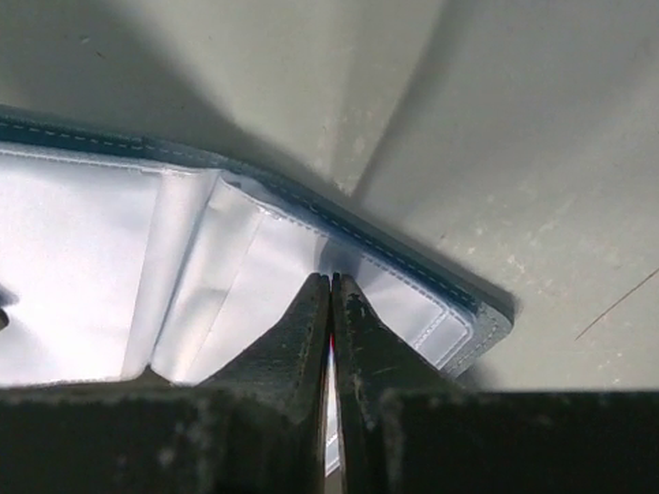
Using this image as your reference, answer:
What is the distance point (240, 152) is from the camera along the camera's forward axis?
141 mm

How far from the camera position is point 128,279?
157 mm

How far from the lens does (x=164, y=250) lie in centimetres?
15.0

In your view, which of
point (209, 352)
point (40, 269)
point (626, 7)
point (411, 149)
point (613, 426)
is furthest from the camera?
point (209, 352)

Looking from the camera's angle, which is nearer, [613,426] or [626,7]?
[613,426]

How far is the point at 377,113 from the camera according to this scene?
0.120 m

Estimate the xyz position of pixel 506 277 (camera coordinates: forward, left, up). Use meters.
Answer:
(0.138, -0.042, -0.007)

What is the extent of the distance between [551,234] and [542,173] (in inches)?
0.61

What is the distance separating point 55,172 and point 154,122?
0.090ft

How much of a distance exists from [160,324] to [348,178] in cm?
7.7

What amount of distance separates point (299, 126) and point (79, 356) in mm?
106

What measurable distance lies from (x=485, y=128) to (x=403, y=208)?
29mm

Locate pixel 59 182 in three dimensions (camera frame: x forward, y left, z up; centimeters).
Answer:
(13.2, 6.1, 1.5)

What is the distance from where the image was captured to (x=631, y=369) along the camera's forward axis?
0.143m

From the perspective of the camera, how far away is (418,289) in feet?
0.469

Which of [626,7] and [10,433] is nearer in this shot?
[10,433]

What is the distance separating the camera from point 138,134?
0.150 meters

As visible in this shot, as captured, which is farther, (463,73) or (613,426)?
(463,73)

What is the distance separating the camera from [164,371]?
0.630 ft

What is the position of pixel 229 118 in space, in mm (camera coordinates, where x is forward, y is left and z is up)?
(135, 23, 30)

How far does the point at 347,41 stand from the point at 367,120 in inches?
0.69

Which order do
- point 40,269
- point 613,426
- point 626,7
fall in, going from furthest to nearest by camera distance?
point 40,269 > point 626,7 > point 613,426

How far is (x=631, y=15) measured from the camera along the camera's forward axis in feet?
0.297
